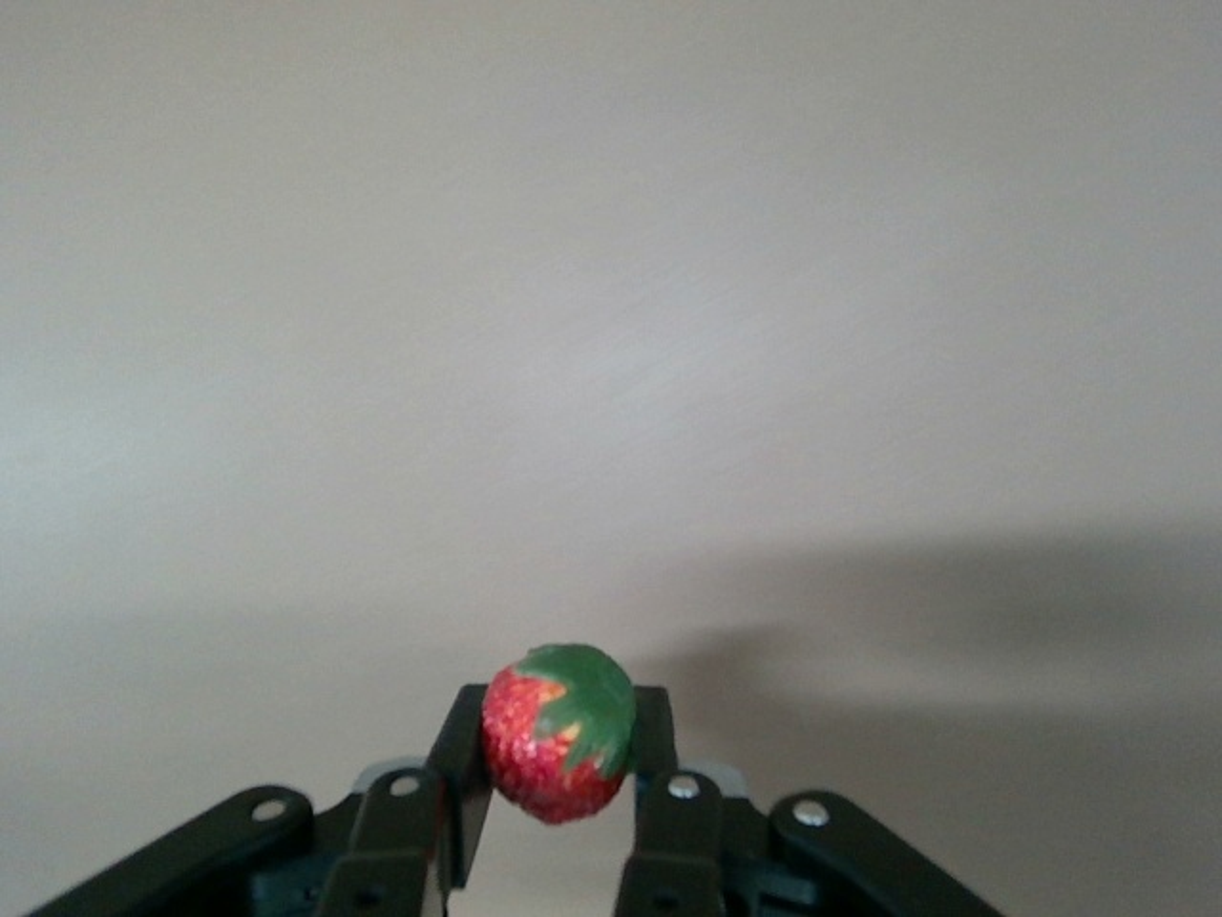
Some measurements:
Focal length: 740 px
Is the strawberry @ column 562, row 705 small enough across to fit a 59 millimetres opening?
Yes.
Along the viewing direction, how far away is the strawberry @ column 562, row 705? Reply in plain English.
That's 135 millimetres.
